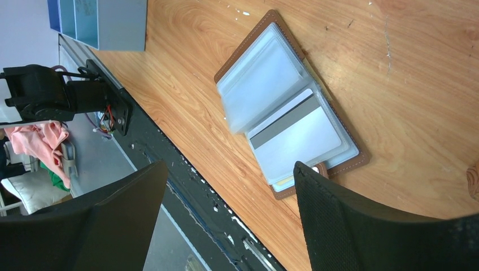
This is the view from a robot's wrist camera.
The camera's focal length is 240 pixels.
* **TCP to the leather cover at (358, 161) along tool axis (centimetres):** 2.8
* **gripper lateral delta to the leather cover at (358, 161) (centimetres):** 10.3 right
